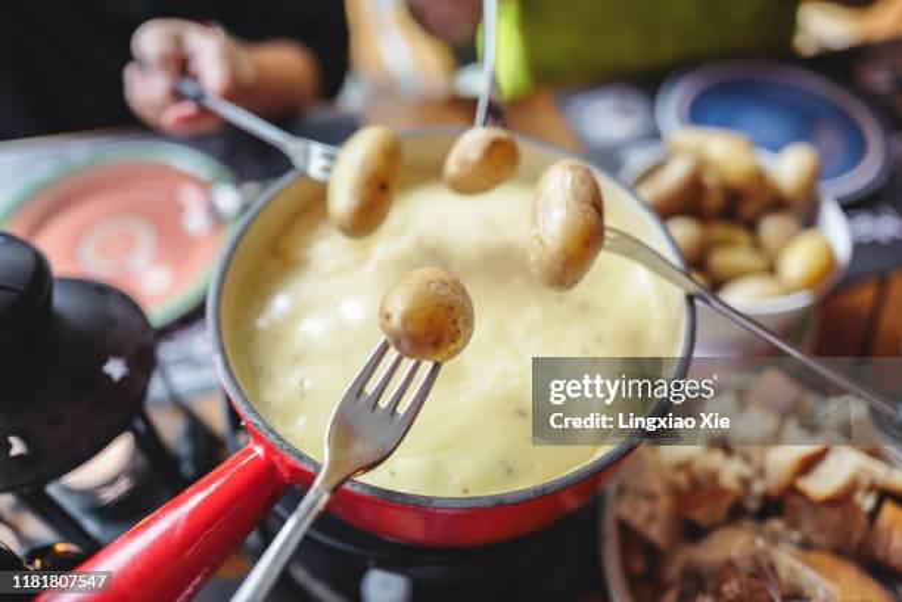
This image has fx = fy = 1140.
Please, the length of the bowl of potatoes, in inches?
6 in
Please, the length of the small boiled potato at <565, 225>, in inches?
2 in
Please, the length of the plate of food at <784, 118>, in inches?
7 in
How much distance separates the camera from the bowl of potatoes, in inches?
30 in
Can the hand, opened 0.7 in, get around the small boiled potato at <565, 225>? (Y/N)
N
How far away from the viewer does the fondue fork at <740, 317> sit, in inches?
19 in
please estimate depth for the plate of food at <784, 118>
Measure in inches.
34 in
